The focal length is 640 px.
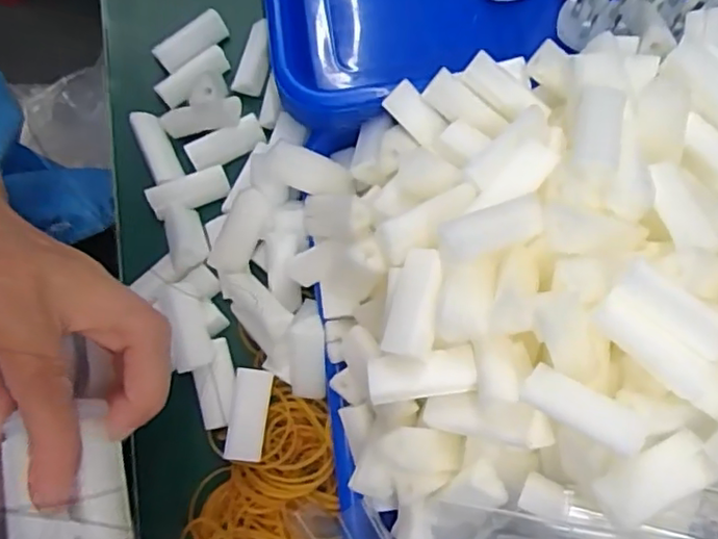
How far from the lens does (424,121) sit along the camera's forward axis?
1.027ft

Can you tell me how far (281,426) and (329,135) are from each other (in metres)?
0.162

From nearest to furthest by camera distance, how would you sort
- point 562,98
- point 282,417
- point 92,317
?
point 92,317 < point 562,98 < point 282,417

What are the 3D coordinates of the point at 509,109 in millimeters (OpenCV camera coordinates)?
(71, -75, 299)

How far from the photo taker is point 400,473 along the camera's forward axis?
0.275 m

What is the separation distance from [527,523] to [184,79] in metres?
0.306

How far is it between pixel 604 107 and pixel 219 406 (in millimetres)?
237

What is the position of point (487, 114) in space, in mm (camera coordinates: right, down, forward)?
(61, -73, 301)

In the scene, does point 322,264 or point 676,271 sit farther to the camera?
point 322,264

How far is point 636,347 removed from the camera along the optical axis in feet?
0.792

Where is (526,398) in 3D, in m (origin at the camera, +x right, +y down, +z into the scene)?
(0.064, 0.049, 0.244)

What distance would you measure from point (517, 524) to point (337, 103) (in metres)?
0.218

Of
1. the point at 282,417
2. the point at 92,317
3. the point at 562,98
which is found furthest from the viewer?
the point at 282,417

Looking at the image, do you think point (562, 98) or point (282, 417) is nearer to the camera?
point (562, 98)

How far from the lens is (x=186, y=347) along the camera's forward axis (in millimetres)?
336

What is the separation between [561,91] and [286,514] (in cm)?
24.9

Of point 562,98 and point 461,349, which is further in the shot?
point 562,98

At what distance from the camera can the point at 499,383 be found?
251 millimetres

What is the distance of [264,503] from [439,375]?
12.5cm

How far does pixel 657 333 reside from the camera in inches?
9.26

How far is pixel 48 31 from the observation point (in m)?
1.139

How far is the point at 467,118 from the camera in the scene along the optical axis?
30.4cm

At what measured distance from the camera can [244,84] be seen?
384 mm
